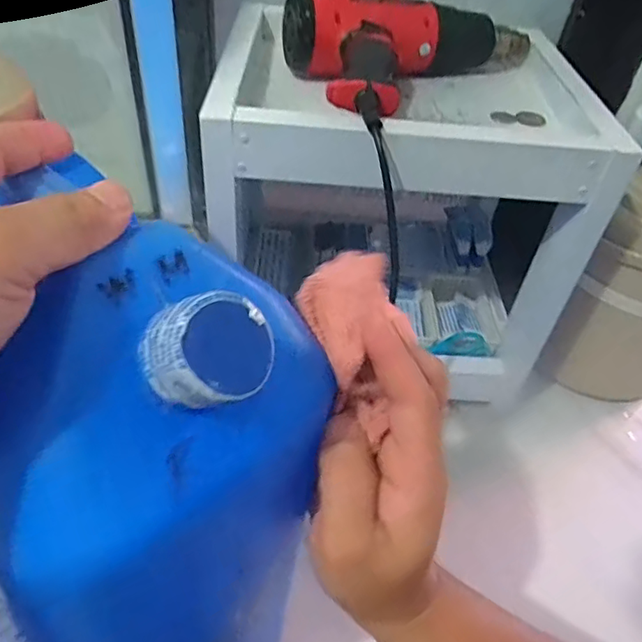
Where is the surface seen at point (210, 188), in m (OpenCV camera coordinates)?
(-0.096, -0.115, 0.482)

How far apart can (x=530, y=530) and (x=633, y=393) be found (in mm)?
248

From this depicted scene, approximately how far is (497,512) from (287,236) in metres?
0.46

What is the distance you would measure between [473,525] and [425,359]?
43.9 centimetres

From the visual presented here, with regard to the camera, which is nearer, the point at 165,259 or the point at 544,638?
the point at 165,259

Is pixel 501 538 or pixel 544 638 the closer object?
pixel 544 638

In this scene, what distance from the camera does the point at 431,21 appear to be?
22.26 inches

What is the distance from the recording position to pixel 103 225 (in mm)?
192

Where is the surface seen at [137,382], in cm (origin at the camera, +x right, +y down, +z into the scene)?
(-6.4, 2.1, 19.4)

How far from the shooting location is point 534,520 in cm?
63.5

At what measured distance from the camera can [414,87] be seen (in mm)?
586

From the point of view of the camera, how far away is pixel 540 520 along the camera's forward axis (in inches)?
25.02

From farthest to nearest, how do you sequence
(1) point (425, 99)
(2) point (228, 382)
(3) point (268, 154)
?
1. (1) point (425, 99)
2. (3) point (268, 154)
3. (2) point (228, 382)

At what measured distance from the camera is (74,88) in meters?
0.67

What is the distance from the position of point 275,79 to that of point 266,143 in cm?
16.3

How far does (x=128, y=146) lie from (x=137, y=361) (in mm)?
621

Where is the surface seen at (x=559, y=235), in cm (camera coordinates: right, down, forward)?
(22.9, -8.2, 53.3)

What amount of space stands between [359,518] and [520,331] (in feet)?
1.44

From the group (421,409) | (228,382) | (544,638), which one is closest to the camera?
(228,382)

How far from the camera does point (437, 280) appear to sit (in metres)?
0.75

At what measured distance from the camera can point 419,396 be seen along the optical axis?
0.25 meters

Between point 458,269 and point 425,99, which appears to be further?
point 458,269

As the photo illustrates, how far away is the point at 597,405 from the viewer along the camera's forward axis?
0.72 m
